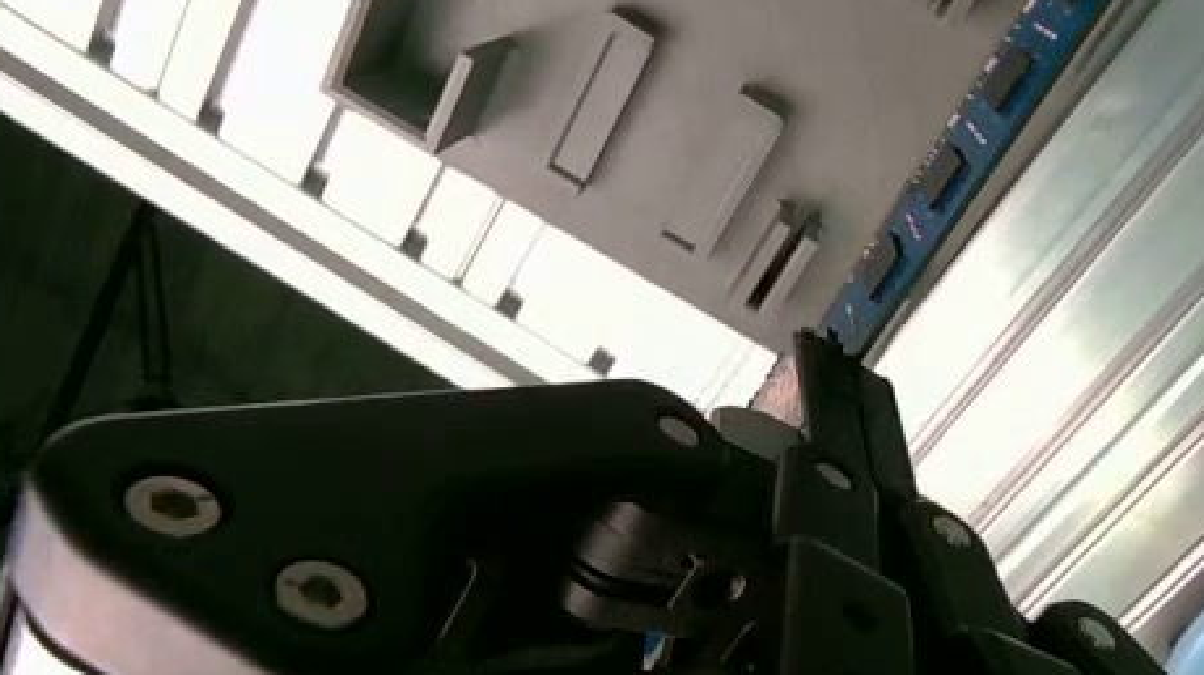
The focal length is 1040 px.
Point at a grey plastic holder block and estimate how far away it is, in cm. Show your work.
Location: (611, 79)
Edges: (571, 182), (632, 23)
Apparent size = √((632 - 571)² + (182 - 23)²) = 170 px
True size ≈ 5.3 cm
Depth = focal length × true size / apparent size = 1040 × 5.3 / 170 = 32.4 cm
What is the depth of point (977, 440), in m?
0.394
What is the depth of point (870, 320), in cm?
16.5
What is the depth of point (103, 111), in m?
0.360
